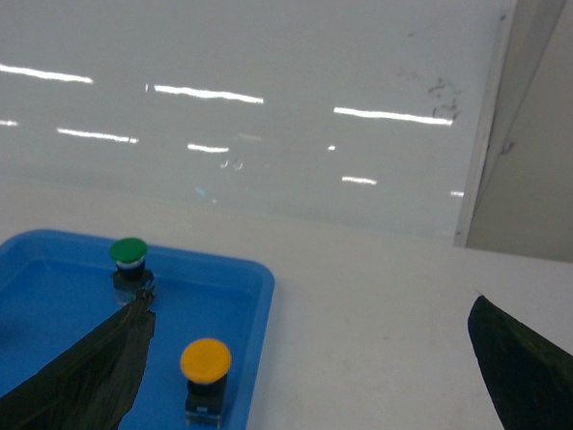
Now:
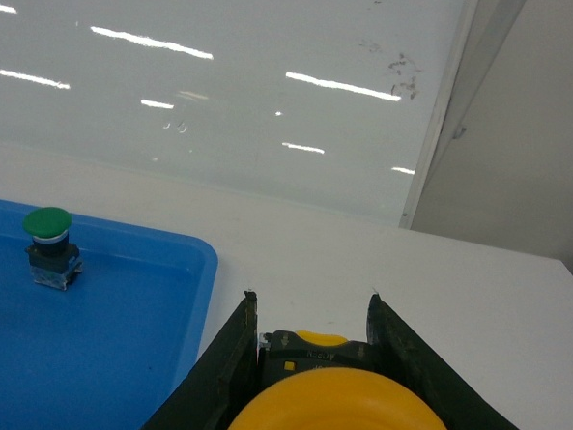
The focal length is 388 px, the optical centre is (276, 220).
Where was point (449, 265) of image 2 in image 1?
[510, 281]
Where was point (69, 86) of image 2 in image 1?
[139, 138]
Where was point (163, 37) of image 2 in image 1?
[218, 88]
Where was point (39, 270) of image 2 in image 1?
[121, 293]
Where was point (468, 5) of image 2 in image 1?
[502, 25]
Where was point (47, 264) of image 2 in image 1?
[128, 287]
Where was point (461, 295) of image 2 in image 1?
[525, 310]
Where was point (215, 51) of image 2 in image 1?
[266, 96]
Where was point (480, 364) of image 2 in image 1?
hidden
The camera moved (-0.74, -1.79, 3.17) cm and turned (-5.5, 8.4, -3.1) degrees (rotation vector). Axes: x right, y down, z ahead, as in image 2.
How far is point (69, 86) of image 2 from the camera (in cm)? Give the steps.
Same point in image 1: (139, 138)
Lens distortion: small
With the camera's turn undone = (139, 138) rotated by (5.5, -8.4, 3.1) degrees = (72, 81)
Shift in y = 81 - 86 = -5 px, too small to triangulate
Depth ≈ 53.7 cm
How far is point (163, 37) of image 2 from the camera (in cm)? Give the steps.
Same point in image 1: (218, 88)
Lens distortion: small
With the camera's turn undone = (218, 88) rotated by (5.5, -8.4, 3.1) degrees = (163, 35)
Shift in y = 35 - 37 = -2 px, too small to triangulate
Depth ≈ 52.2 cm
